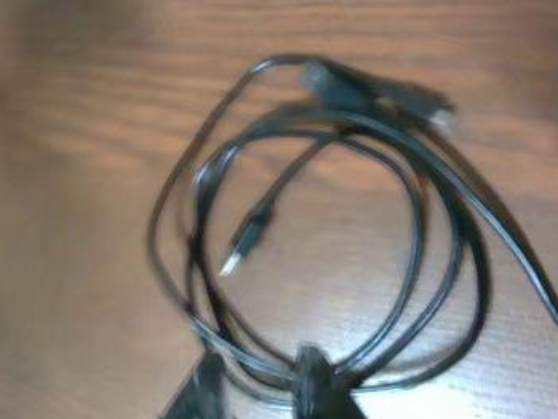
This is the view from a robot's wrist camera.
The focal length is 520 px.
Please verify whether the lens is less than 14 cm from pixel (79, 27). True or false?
false
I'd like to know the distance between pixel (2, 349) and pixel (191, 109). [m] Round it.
About 0.23 m apart.
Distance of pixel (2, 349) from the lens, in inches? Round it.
Roughly 14 in.
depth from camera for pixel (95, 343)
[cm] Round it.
Depth: 32 cm.
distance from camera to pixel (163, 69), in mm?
Around 302 mm.
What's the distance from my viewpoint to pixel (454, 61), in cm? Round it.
That's 23 cm.
